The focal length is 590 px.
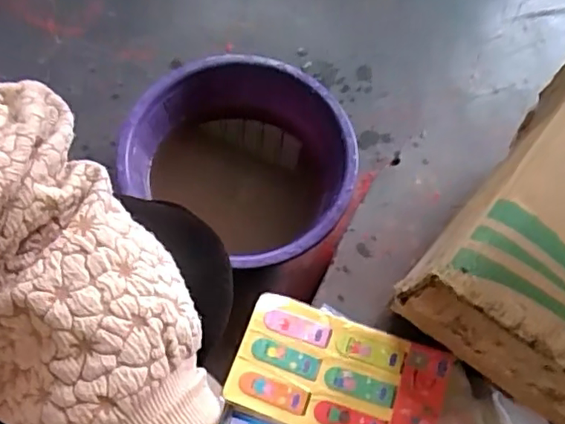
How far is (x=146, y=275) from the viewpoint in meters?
0.26

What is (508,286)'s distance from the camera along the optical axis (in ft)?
1.35

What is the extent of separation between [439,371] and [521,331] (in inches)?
5.27

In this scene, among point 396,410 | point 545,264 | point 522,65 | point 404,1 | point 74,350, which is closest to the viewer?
point 74,350

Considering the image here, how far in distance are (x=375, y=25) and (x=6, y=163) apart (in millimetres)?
1029

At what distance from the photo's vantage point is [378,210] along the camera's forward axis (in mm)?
637

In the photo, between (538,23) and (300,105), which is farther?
(538,23)

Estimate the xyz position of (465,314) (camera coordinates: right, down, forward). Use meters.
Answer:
(0.130, 0.073, 0.426)

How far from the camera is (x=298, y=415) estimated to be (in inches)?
19.62

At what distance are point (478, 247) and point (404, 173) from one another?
247 millimetres

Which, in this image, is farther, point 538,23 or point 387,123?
point 538,23

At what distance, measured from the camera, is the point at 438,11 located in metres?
1.15

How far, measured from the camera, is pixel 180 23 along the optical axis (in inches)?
42.71

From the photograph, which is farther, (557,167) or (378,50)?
(378,50)

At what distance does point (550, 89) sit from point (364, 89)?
35.9cm

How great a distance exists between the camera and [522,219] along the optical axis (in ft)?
1.39

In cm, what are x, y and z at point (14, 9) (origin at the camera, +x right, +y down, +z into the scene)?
(-42.6, -32.2, 92.0)

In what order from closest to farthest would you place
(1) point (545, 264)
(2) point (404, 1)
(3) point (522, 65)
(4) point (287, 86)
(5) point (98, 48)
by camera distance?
(1) point (545, 264) → (4) point (287, 86) → (5) point (98, 48) → (3) point (522, 65) → (2) point (404, 1)

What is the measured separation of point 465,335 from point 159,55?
0.68 meters

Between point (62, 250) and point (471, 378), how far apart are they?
436mm

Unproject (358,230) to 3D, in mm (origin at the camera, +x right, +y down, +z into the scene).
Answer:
(80, 20, 625)

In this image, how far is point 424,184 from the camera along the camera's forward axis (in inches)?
25.94

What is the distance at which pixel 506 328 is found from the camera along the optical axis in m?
0.41
